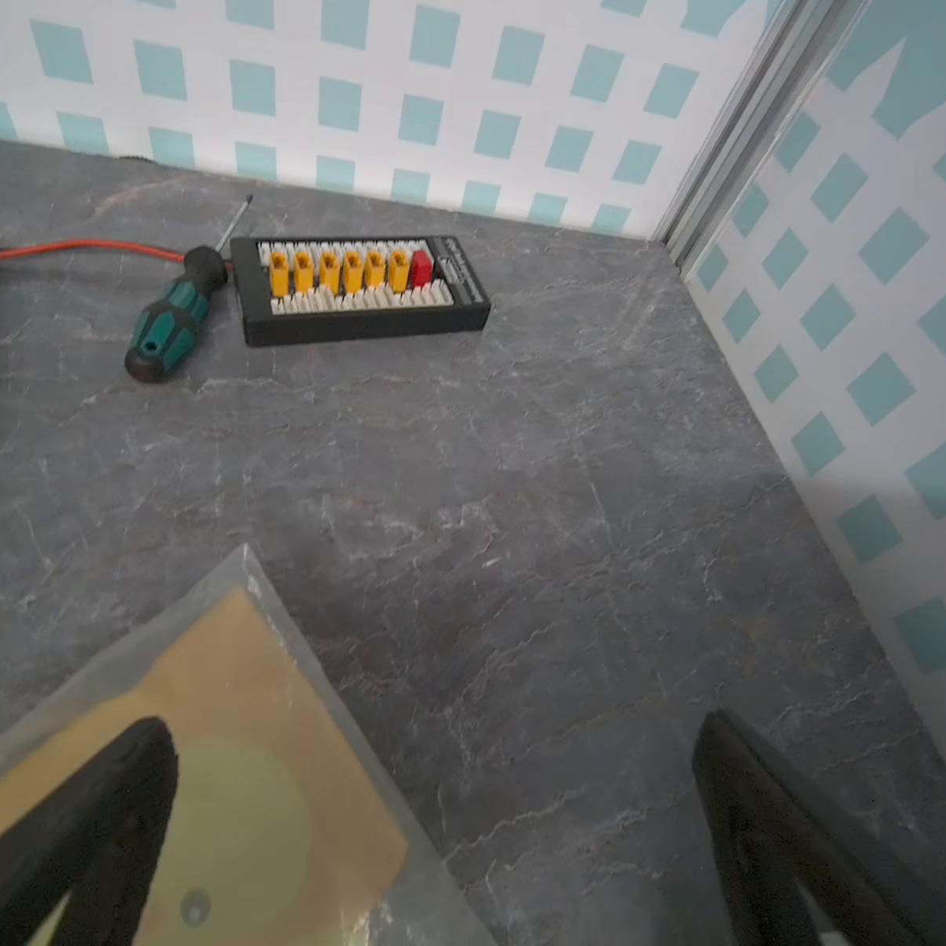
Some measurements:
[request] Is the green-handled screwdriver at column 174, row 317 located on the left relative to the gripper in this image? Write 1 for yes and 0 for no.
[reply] 1
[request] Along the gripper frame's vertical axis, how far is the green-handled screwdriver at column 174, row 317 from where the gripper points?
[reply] up by 3.0 centimetres
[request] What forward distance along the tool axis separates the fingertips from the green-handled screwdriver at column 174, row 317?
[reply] 19.5 centimetres
